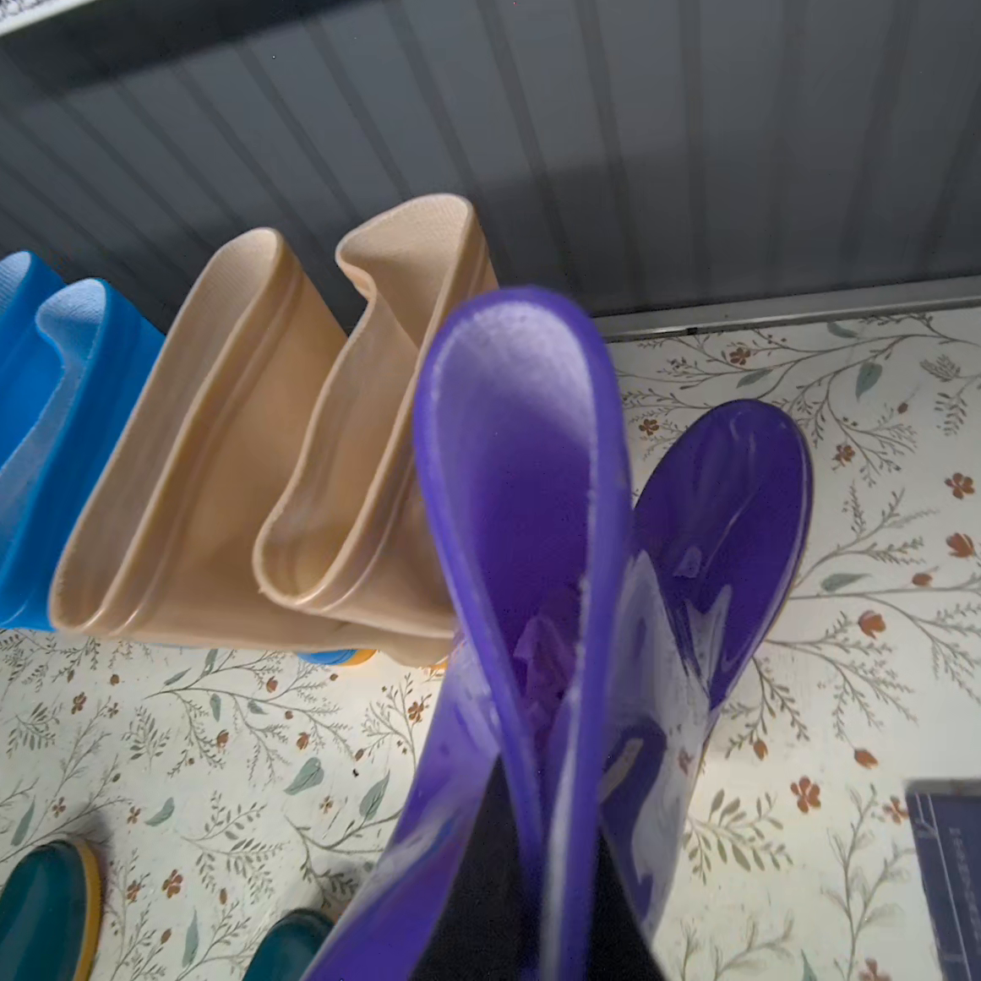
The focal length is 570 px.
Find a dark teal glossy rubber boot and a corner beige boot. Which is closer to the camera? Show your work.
Dark teal glossy rubber boot: pixel (40, 933), depth ≈ 39.7 cm
Corner beige boot: pixel (345, 560), depth ≈ 16.8 cm
Comparison: 16.8 < 39.7
Answer: corner beige boot
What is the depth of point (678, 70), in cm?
35.1
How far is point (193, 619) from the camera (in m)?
0.22
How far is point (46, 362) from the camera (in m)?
0.32
